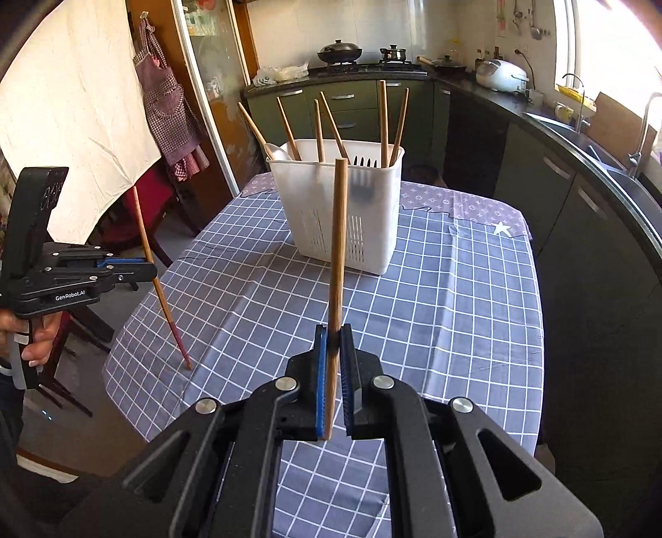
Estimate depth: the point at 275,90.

approx. 134.4 centimetres

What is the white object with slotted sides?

A plastic basket

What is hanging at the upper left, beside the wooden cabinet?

It is a checked apron with a ruffled edge.

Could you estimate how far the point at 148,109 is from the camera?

approx. 82.4 centimetres

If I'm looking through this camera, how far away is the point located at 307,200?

approx. 28.0 centimetres

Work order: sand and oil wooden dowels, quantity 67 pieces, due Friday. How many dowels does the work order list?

67 pieces

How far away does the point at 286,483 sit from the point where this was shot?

approx. 18.4 centimetres

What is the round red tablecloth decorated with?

It's blue-grey, not red, with a white grid pattern.

